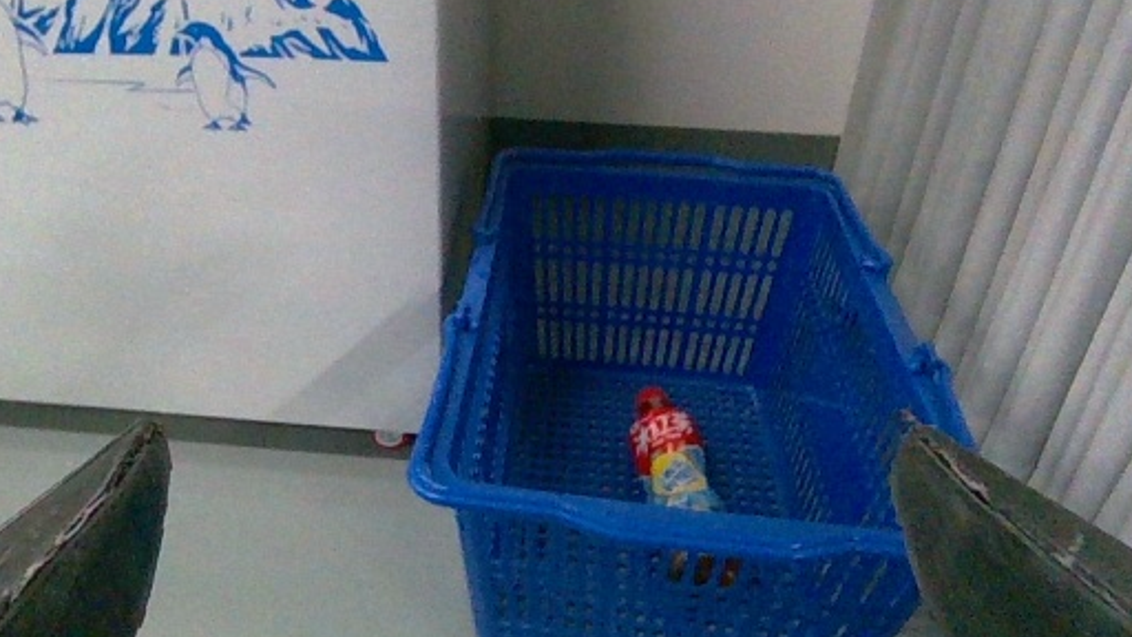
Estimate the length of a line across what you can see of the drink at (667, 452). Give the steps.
Real span ≈ 6.0 cm
Edge pixels: (636, 462), (702, 443)
Span in pixels = √((702 − 636)² + (462 − 443)²) = 69 px
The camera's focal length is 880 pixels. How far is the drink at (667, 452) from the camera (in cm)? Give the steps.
Depth = focal length × real span ÷ span in pixels = 880 × 6.0 ÷ 69 = 76.5 cm
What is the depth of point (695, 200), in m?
0.836
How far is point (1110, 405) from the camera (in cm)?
57.1
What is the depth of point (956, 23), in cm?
82.9
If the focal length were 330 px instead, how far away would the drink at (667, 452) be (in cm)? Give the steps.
Depth = focal length × real span ÷ span in pixels = 330 × 6.0 ÷ 69 = 28.7 cm
